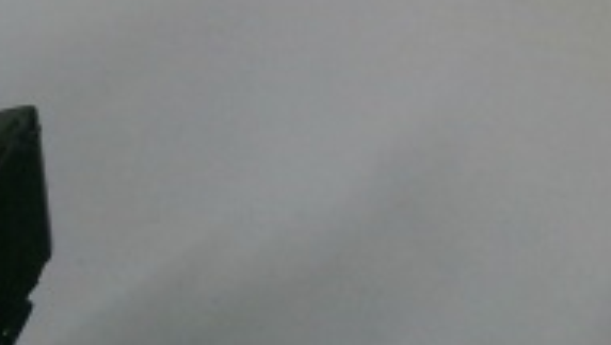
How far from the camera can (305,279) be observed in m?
0.14

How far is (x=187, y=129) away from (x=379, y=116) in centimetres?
4.4

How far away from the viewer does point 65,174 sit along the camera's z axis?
14.5 centimetres

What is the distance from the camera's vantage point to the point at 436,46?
172mm

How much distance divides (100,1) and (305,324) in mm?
94

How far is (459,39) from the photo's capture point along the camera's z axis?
0.17m

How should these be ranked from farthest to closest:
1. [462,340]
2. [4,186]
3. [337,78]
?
[337,78]
[462,340]
[4,186]

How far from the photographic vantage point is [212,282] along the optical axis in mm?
137

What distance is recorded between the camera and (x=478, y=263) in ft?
0.47

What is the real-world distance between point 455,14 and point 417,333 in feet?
0.28

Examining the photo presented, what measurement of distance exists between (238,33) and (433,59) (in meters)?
0.05

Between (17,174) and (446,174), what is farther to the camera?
(446,174)

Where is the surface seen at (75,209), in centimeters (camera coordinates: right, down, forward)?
(-4.7, 0.7, 14.1)

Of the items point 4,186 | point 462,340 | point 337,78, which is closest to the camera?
point 4,186

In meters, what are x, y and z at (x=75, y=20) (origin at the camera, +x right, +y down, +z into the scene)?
(-0.057, -0.037, 0.166)

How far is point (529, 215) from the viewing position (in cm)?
15.1

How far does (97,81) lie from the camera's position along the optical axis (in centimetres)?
15.7

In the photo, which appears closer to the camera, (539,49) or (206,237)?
(206,237)

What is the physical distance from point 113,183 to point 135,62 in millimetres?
32

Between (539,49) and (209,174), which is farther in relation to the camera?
(539,49)

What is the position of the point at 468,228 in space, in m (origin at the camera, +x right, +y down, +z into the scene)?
(0.034, 0.011, 0.148)

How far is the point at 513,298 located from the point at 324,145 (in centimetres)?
4.9

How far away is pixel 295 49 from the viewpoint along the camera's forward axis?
16.8cm
